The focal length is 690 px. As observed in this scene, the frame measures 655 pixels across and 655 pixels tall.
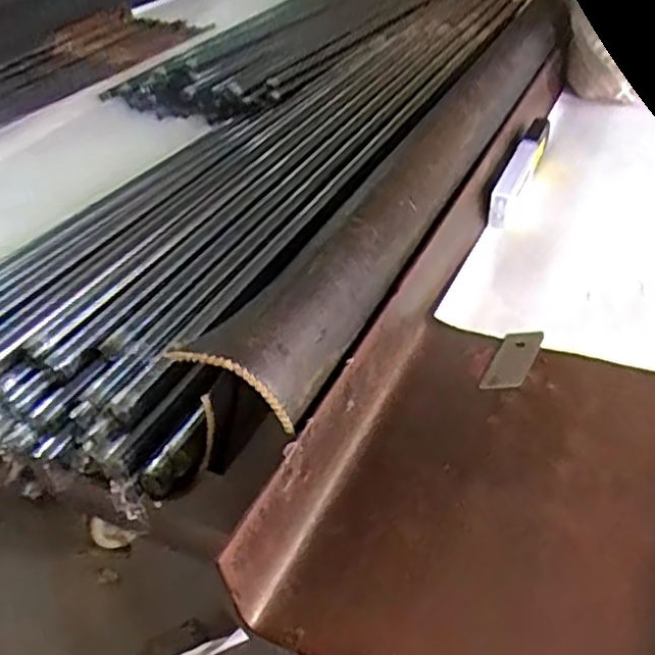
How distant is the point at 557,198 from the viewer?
0.458 meters

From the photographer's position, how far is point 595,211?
445 millimetres

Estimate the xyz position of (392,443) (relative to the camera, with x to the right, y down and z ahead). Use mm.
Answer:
(29, 52, 309)

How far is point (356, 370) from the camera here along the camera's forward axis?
0.297 metres

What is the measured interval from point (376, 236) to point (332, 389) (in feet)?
0.289

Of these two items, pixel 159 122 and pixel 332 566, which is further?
pixel 159 122

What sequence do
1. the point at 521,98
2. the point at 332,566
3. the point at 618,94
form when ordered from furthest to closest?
the point at 618,94, the point at 521,98, the point at 332,566

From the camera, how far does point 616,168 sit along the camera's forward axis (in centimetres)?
48.9

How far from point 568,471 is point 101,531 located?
39.56 inches

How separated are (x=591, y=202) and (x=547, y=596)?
28.7 cm

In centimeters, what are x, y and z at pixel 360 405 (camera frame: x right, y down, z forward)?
(1.5, 3.5, 31.1)

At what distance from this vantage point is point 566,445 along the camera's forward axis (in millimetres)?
300

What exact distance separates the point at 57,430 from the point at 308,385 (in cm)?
14.3

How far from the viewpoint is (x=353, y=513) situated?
0.284 m

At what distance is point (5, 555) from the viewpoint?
1260mm

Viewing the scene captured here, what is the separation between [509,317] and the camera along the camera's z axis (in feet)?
1.215

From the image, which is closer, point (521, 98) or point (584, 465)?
point (584, 465)

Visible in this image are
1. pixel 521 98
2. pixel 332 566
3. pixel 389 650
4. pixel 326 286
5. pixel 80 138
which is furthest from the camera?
pixel 80 138

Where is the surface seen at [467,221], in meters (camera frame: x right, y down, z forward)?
(0.083, -0.063, 0.411)

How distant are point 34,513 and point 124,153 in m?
0.867

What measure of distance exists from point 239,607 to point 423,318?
18.4 centimetres

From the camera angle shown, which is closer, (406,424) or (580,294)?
(406,424)

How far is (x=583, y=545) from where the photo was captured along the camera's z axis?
0.261 metres
